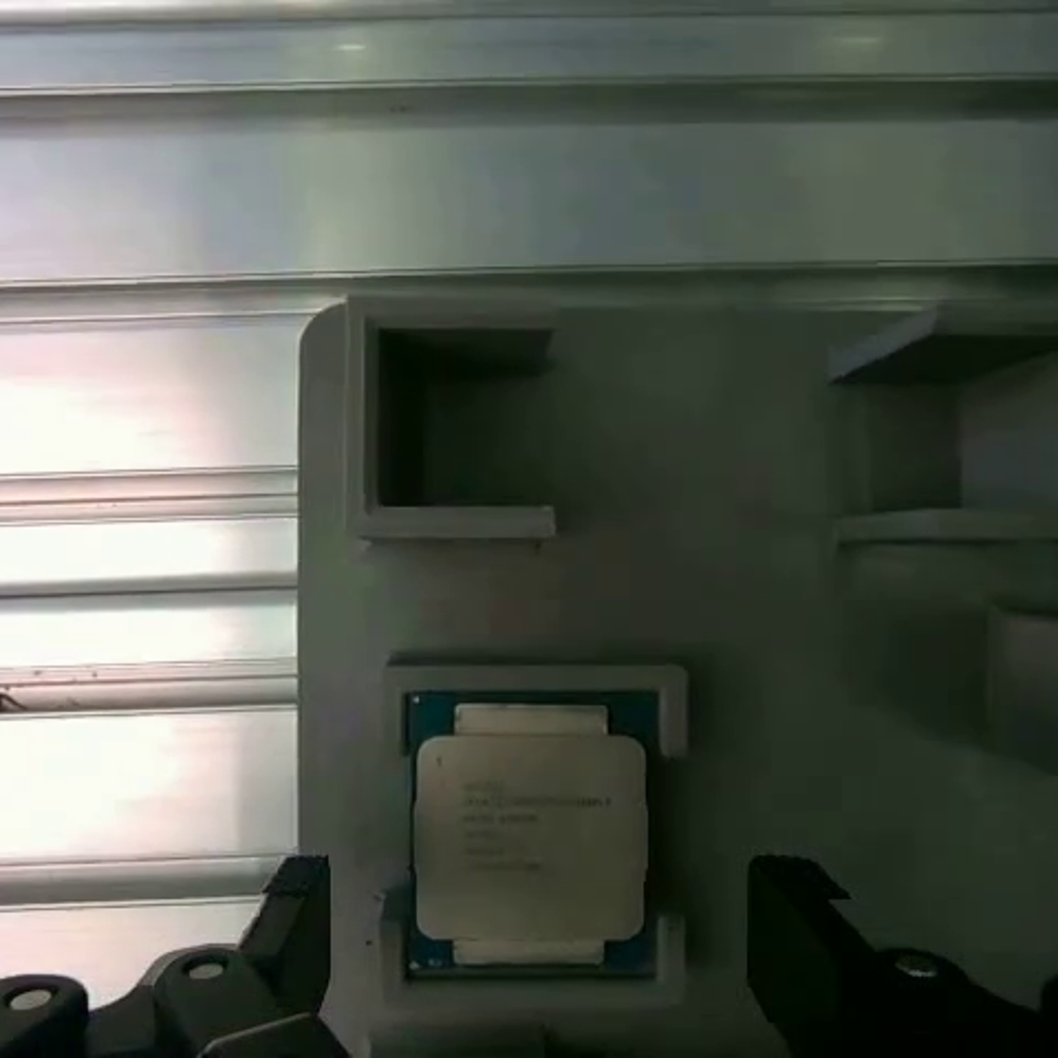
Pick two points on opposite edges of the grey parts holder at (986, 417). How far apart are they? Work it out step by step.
Actual size ≈ 3.7 cm
Opposite edges: (979, 306), (982, 538)
Size in the image = sqrt((982 - 979)^2 + (538 - 306)^2) = 232 px
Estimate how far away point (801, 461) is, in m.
0.176
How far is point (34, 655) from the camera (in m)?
0.180
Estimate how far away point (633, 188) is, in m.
0.182
